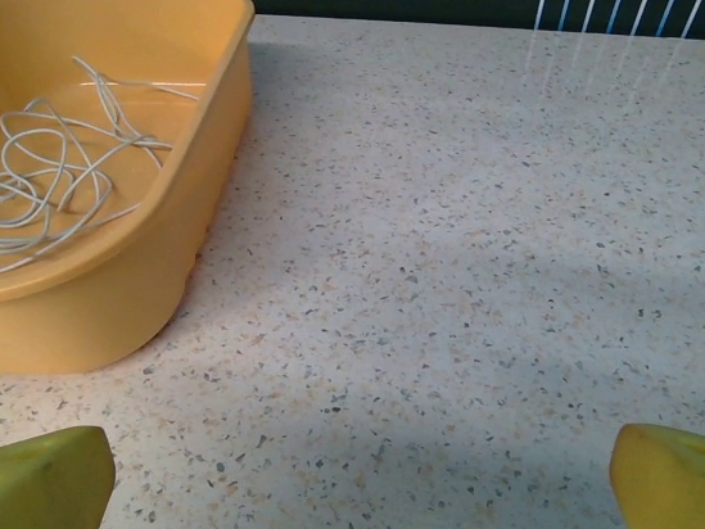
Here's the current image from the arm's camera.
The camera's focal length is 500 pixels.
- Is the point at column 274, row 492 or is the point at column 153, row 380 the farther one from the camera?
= point at column 153, row 380
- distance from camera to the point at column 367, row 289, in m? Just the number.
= 0.218
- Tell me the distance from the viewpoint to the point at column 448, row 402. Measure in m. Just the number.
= 0.180
